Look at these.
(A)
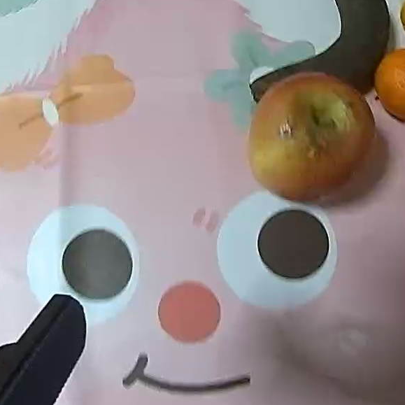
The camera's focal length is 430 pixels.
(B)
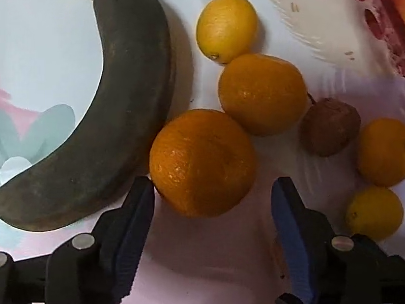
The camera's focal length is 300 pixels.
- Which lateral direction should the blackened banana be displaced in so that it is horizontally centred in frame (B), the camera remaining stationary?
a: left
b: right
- b
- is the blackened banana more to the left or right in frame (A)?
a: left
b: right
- b
